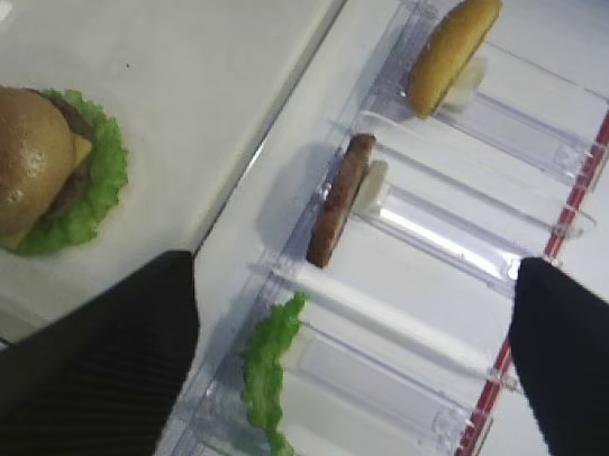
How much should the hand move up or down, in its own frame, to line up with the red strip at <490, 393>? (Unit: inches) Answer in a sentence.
Go 8.5 in down.
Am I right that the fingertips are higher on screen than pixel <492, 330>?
Yes.
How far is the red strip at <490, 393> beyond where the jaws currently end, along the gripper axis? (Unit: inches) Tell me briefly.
About 7.6 in.
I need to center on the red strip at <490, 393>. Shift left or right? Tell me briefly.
right
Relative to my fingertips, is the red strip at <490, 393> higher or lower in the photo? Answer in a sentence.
In the photo, the red strip at <490, 393> appears lower than the fingertips.
